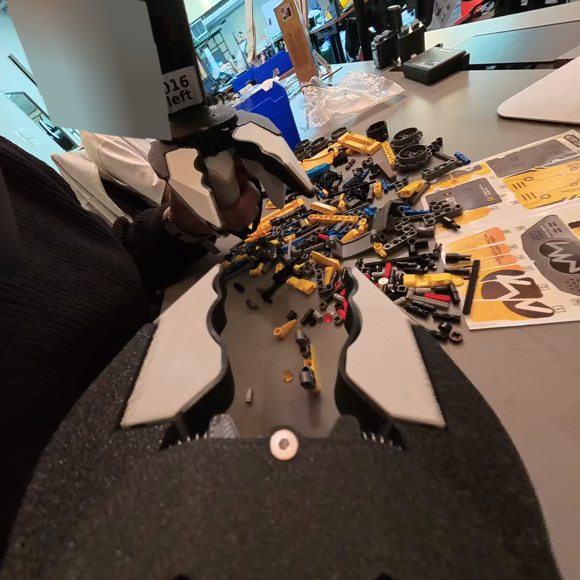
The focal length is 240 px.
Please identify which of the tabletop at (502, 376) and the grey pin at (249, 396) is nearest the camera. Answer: the tabletop
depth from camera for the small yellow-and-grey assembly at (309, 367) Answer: 17.1 cm
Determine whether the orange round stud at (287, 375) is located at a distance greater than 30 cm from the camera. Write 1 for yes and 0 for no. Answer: 0
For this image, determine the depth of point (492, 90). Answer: 32.2 cm
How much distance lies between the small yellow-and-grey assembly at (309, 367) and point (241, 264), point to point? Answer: 18.5 cm
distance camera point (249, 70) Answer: 216.4 cm
